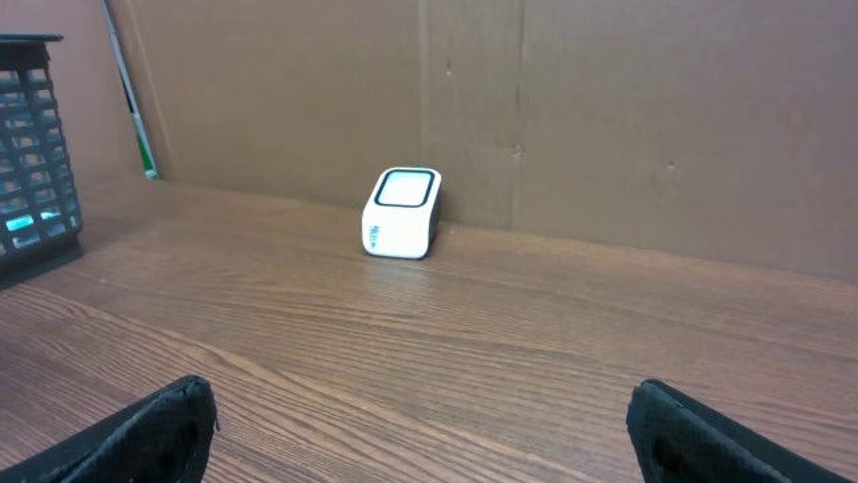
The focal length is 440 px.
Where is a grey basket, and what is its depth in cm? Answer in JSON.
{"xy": [40, 208], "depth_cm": 53.7}
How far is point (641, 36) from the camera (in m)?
0.496
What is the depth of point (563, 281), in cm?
51.6
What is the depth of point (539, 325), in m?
0.436
